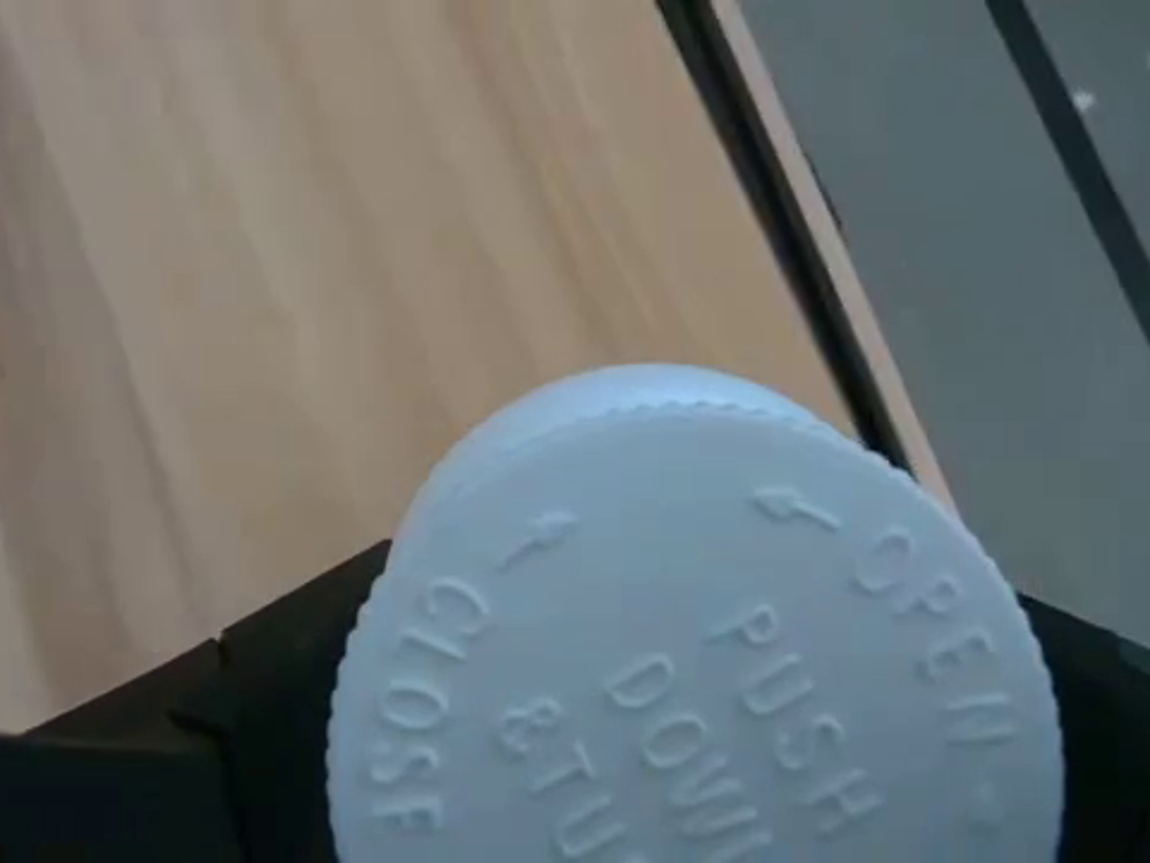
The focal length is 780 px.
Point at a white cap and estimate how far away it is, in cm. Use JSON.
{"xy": [691, 662], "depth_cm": 6.2}
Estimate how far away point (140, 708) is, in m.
0.061
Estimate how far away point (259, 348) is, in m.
0.223
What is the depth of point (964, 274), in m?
1.217
